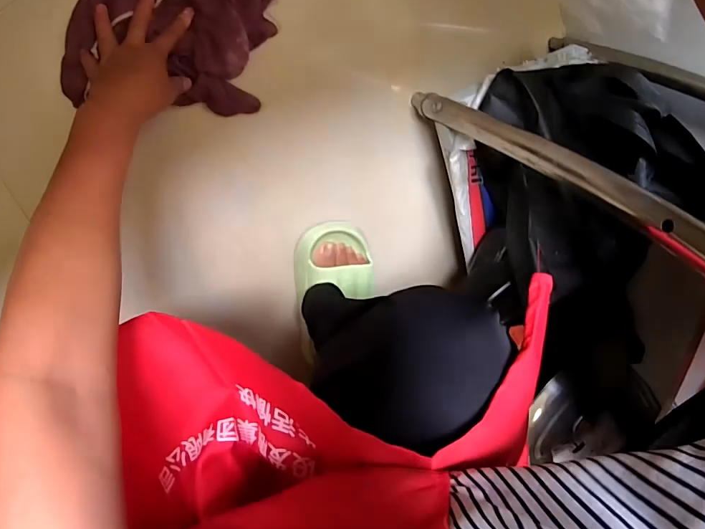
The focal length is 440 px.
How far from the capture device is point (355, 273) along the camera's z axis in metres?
0.590

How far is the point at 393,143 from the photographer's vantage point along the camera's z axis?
572mm

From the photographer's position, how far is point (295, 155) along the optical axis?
53.5cm

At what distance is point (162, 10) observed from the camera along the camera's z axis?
1.215ft

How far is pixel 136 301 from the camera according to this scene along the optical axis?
553 millimetres

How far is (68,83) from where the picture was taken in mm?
365

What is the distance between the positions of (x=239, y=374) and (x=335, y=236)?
0.253m

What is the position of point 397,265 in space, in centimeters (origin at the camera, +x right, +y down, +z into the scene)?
(6.9, 0.2, 68.0)

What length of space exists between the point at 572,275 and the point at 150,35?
527mm

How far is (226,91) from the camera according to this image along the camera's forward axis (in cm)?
43.9

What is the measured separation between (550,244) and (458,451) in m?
0.314

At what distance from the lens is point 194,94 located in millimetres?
421

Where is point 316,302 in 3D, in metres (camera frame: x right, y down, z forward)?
(-0.047, 0.050, 0.576)

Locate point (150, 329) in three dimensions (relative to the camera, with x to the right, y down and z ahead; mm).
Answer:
(-172, 55, 345)

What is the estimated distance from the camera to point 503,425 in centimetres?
23.9

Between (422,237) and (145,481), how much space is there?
1.675ft

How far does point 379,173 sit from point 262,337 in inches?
11.94

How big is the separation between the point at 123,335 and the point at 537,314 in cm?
32.4
